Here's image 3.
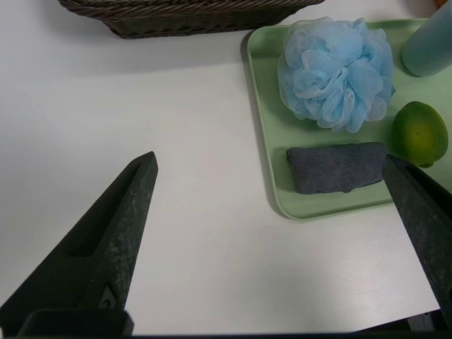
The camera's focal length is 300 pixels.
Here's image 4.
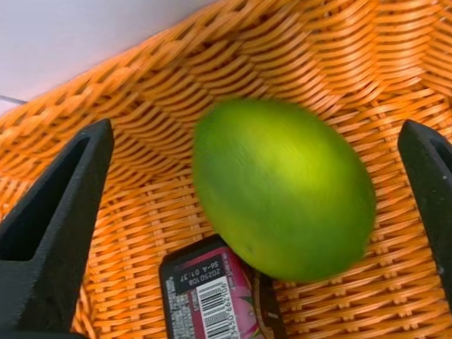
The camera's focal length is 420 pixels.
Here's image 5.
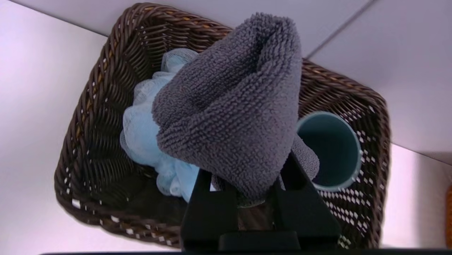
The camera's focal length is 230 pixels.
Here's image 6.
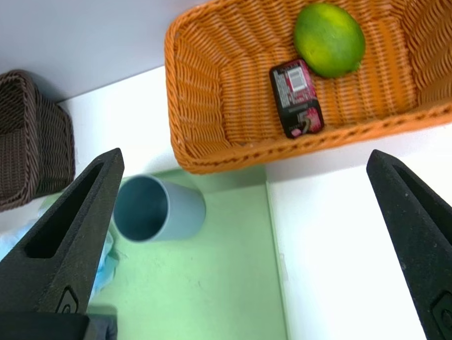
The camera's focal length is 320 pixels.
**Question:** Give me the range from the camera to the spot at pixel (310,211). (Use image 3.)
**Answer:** 37.7 cm

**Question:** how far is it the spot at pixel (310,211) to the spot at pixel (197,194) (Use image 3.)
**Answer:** 14.3 cm

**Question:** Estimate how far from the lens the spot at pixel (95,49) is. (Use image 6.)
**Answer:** 43.1 cm

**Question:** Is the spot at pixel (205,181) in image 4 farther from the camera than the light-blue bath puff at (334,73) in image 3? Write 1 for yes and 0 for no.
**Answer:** 0

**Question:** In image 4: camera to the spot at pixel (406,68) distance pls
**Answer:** 19.0 cm

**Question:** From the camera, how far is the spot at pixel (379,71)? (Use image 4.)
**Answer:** 19.0 cm

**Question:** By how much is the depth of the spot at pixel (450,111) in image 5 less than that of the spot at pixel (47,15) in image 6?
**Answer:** 10.3 cm

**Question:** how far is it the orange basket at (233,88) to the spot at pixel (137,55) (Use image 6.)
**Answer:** 15.1 cm

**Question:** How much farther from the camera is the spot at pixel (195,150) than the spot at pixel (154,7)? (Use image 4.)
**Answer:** 2.9 cm

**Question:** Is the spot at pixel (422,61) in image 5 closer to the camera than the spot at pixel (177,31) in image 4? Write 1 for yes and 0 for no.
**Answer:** 0

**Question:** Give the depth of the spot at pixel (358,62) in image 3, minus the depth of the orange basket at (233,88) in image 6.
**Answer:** -12.3 cm

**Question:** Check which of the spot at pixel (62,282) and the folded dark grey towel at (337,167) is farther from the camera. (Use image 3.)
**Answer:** the folded dark grey towel at (337,167)

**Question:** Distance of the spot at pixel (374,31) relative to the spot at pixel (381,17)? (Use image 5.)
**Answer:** 1.4 cm

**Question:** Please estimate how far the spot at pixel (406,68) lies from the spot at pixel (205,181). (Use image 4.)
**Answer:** 10.5 cm

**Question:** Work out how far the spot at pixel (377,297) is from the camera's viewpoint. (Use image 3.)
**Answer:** 36.4 cm

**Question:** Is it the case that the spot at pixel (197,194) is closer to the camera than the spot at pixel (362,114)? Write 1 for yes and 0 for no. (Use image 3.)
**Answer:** 0

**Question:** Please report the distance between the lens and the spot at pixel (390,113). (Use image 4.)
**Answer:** 20.2 cm

